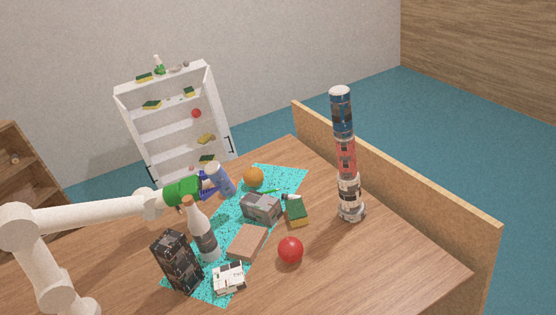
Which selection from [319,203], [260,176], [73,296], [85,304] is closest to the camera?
[73,296]

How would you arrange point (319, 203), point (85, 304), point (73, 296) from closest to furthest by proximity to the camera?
point (73, 296) → point (85, 304) → point (319, 203)

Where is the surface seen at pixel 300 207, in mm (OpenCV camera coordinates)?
(72, 159, 1124)

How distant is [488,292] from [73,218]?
1.811m

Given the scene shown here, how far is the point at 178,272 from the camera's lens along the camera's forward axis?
919 millimetres

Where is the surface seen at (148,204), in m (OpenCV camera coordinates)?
(-0.402, 0.145, 1.100)

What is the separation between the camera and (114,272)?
1104 millimetres

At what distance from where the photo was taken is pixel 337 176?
40.51 inches

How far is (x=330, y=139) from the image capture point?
1340 millimetres

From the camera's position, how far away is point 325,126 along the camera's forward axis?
1.335 metres

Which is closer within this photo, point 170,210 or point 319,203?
point 319,203

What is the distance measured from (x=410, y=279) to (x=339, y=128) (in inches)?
16.57

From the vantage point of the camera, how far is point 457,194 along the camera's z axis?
2270 mm

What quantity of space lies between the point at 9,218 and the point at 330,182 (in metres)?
0.909

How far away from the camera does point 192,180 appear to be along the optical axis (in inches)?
44.14

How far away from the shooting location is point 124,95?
2.407m

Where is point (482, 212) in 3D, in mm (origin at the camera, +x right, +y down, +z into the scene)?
(484, 131, 841)

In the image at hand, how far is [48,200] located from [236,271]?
1.704 meters

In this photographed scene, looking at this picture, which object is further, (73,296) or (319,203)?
(319,203)

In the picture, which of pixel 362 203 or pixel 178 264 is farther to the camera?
pixel 362 203

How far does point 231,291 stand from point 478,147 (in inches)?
92.31

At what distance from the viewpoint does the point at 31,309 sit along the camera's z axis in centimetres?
104.6

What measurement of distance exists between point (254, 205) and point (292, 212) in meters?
0.122
